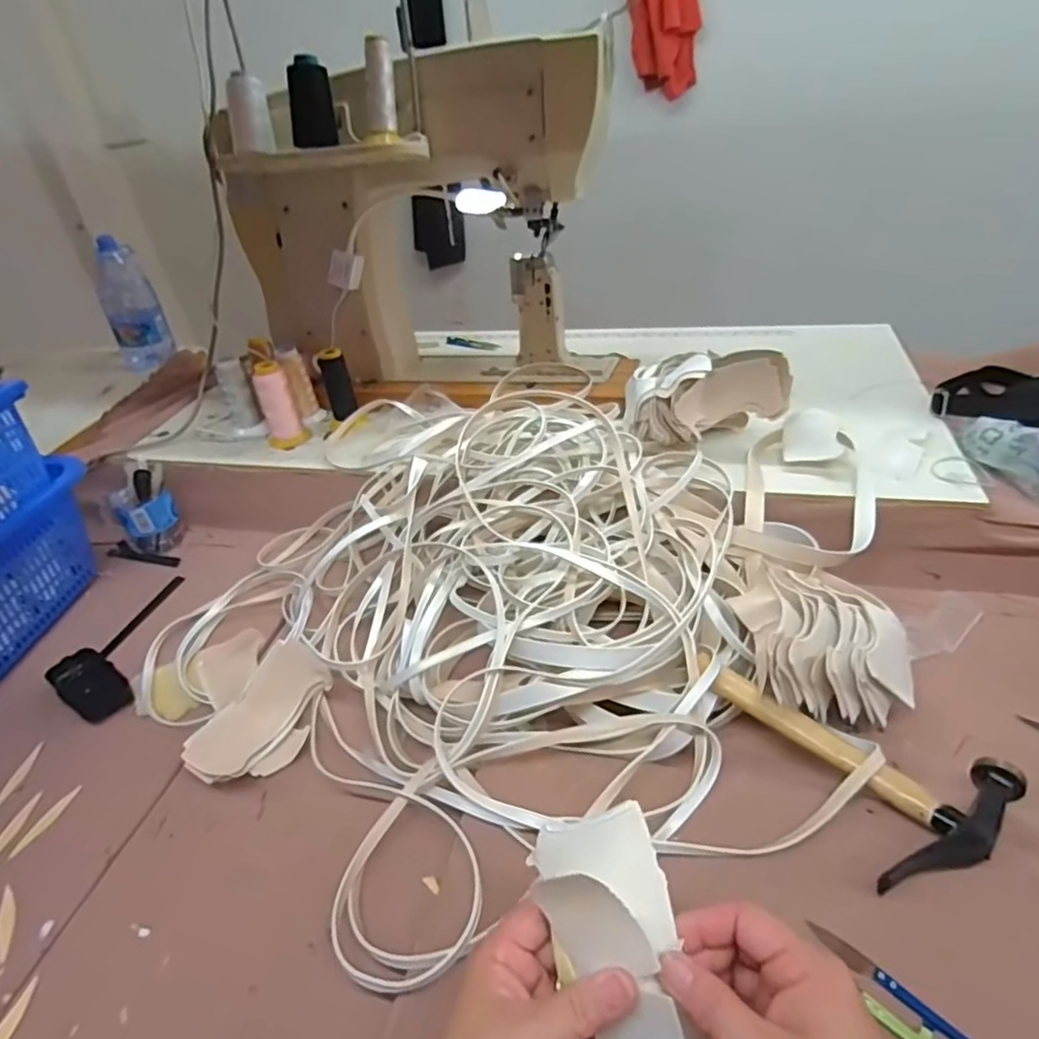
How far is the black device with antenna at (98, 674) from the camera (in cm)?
75.9
